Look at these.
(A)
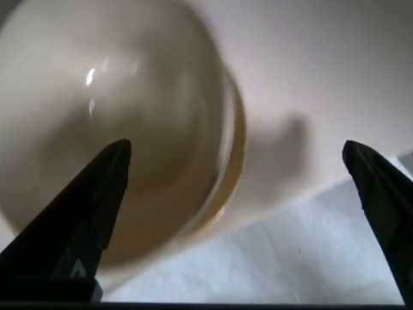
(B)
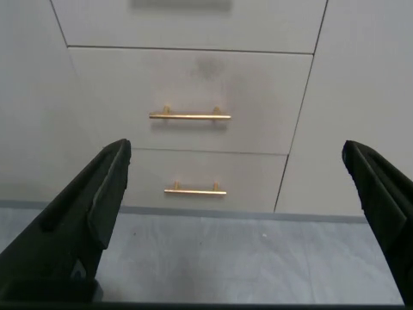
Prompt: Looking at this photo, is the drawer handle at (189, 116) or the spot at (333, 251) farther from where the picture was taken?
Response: The spot at (333, 251).

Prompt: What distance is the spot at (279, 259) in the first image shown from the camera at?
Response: 58.8 centimeters.

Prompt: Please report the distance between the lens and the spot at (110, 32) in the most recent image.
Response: 45.7 centimeters.

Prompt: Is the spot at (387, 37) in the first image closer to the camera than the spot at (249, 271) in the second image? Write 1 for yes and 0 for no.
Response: 1

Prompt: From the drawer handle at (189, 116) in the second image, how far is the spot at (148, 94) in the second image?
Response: 8.7 centimeters.

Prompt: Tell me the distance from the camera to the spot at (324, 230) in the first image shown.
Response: 55.5 centimeters.

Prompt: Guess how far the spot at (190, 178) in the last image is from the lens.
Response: 71.2 centimeters.

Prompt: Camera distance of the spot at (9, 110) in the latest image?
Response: 59.4 centimeters.

